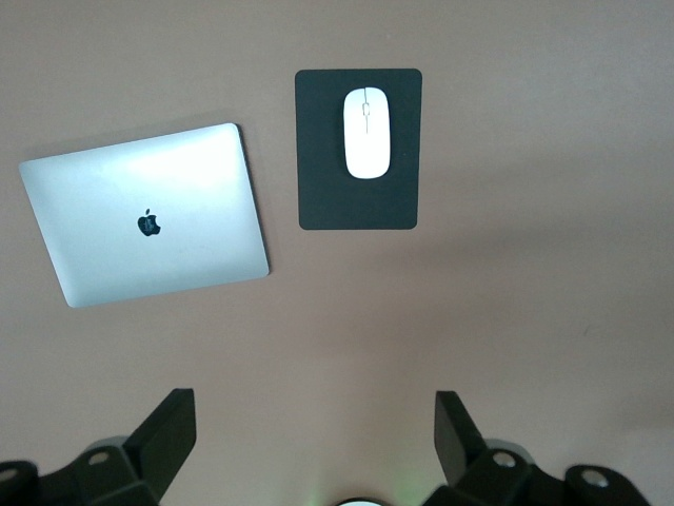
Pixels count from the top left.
**How far should the end effector advance along its axis to be level with the white mouse at (365,104)?
(A) 23.2 centimetres
(B) 37.0 centimetres**
(B) 37.0 centimetres

**Left/right offset of the white mouse at (365,104) with respect to the end effector?
(A) left: 4.2 centimetres
(B) right: 4.2 centimetres**
(B) right: 4.2 centimetres

**How far above or below the gripper's pointing line is the white mouse at (365,104) in the wrist camera image?
(A) down: 22.3 centimetres
(B) up: 22.3 centimetres**
(B) up: 22.3 centimetres

